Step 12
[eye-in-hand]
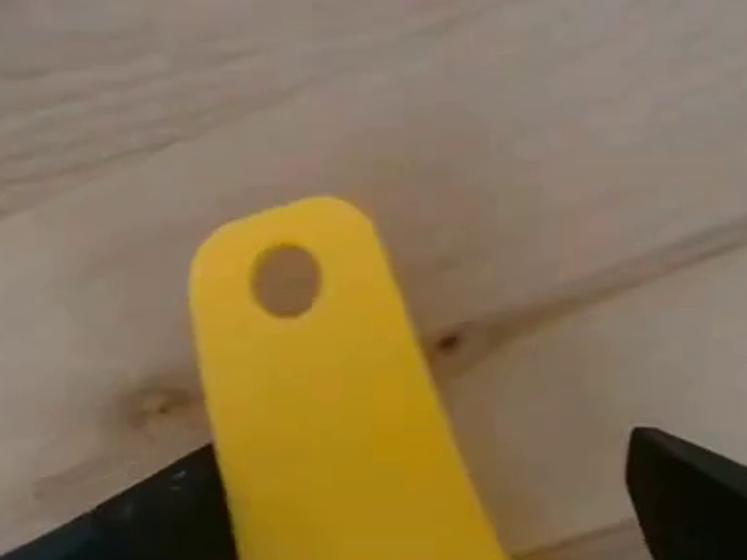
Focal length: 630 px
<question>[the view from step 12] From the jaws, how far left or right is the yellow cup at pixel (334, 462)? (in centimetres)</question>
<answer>1.6 centimetres to the left.</answer>
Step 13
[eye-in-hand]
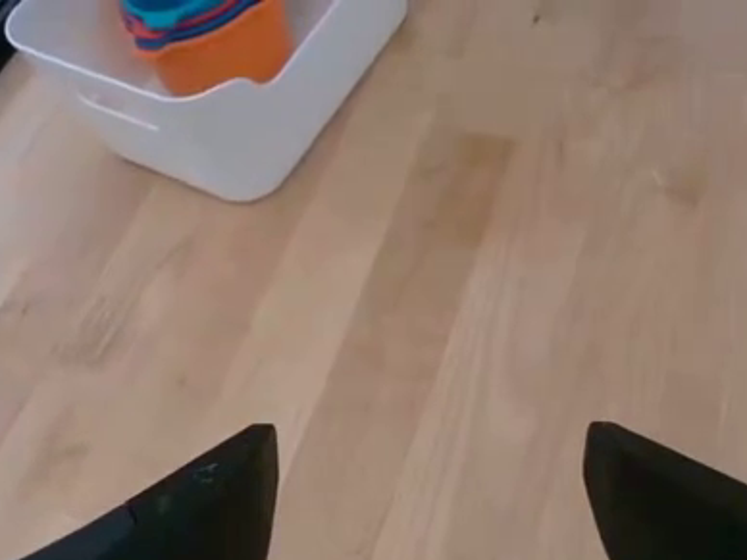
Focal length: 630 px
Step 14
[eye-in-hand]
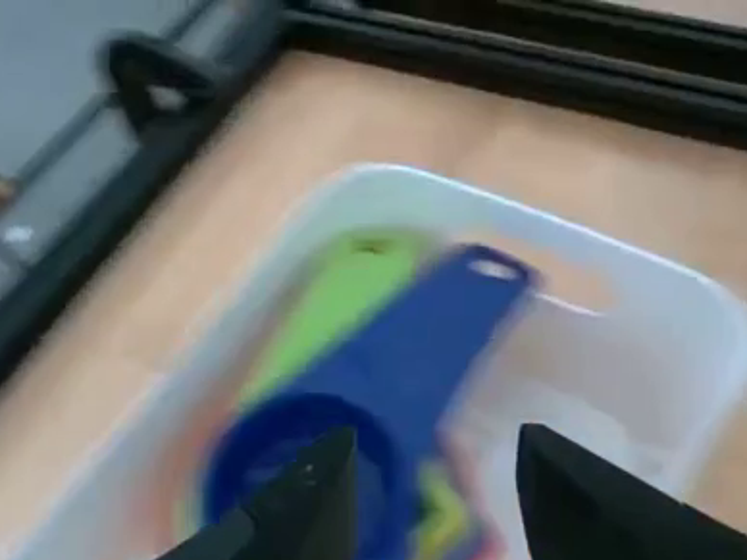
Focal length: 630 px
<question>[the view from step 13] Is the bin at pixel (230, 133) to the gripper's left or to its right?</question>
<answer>Left.</answer>
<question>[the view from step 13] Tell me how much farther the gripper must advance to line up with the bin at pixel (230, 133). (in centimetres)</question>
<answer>21.1 centimetres.</answer>
